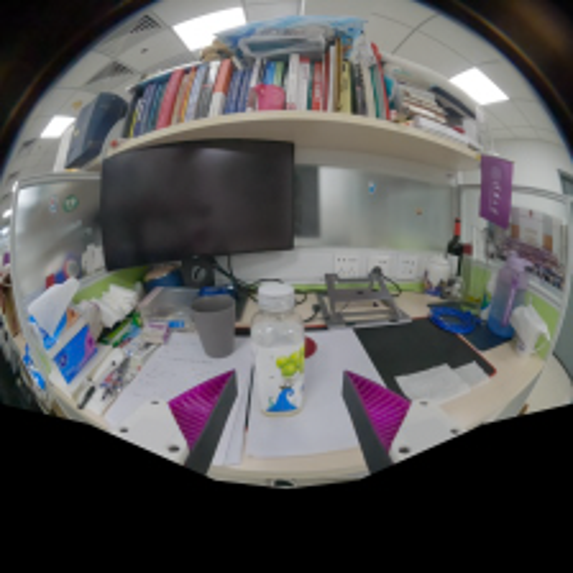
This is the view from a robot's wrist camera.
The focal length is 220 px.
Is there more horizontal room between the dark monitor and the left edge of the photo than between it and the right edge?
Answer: no
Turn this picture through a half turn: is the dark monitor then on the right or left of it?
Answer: right
